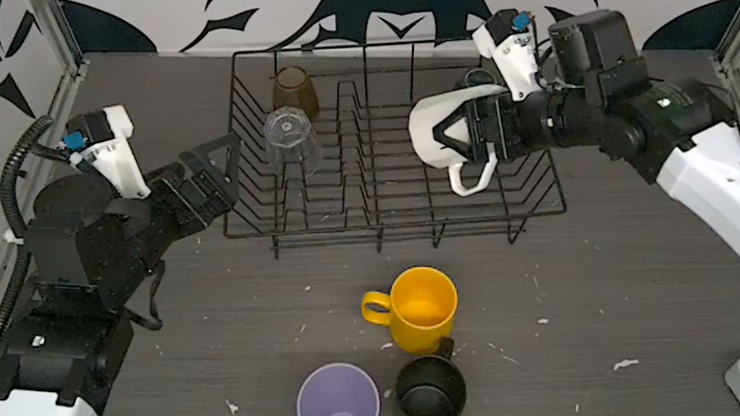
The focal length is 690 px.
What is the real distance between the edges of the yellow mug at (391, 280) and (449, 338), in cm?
9.8
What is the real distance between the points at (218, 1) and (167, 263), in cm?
65.0
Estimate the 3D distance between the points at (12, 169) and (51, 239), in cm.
6.1
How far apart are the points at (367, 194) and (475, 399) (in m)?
0.31
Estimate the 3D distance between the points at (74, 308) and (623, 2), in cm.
100.3
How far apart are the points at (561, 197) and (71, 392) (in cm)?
63.5
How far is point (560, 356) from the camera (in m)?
0.89
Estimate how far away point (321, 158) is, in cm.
105.5
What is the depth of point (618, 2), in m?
1.21
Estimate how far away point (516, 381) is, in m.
0.89
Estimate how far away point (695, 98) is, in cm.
55.6
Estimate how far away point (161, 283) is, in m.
0.65
